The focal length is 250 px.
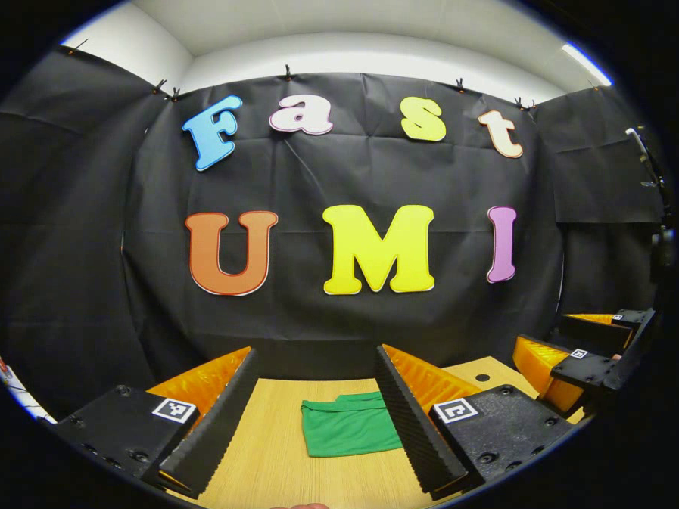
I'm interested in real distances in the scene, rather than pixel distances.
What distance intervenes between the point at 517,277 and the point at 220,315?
3.357 ft

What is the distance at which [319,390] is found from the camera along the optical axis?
622mm

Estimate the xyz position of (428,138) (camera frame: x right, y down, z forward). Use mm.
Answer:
(319, -457, 712)

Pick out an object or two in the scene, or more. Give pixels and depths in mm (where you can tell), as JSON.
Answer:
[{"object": "green fabric shirt", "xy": [346, 427], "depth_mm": 444}, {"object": "pale wood-grain bench", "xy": [272, 460]}]

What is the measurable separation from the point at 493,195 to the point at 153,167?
1.223 meters

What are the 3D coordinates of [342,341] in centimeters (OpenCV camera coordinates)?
(1.3, 30.7, 70.8)

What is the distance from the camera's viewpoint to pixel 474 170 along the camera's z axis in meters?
0.724

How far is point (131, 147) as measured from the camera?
55.4 centimetres

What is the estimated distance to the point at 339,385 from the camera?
658mm

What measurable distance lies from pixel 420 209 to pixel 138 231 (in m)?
0.958

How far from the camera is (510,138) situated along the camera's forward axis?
69.7cm

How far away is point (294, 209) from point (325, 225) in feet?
0.342

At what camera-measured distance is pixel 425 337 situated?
0.735m

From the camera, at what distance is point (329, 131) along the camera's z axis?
68.9 cm

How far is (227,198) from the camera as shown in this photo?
675 mm
